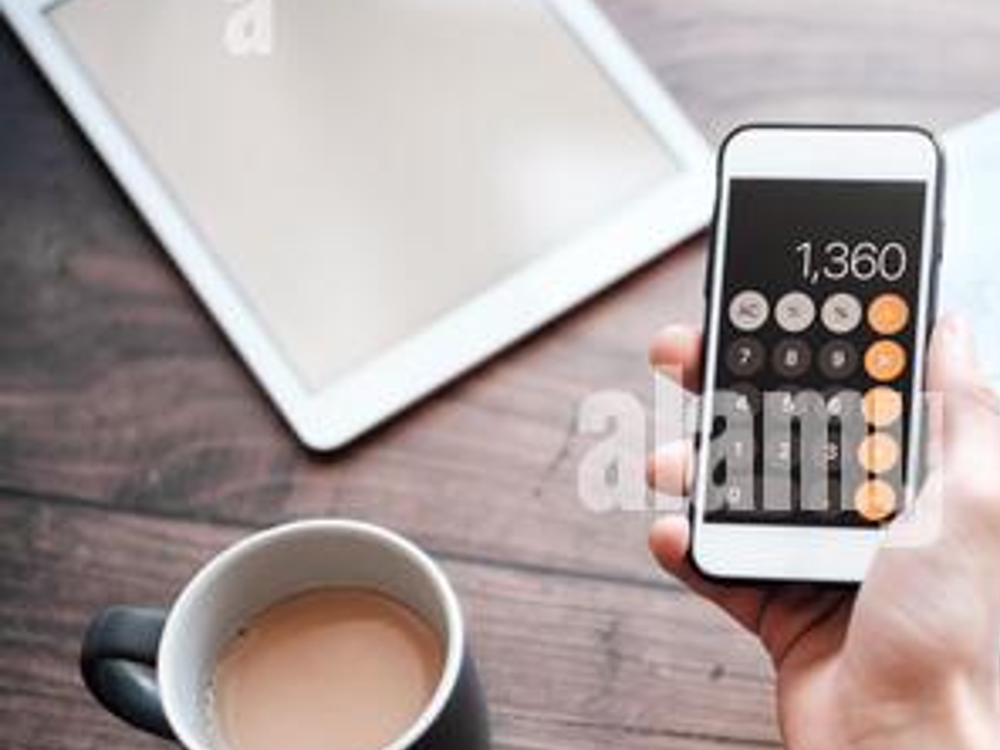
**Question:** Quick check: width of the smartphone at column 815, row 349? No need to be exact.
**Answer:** I'd say 64 millimeters.

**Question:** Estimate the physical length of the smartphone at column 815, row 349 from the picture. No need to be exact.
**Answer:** Best guess, 137 millimeters.

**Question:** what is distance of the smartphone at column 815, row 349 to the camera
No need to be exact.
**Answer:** It's 804 millimeters away.

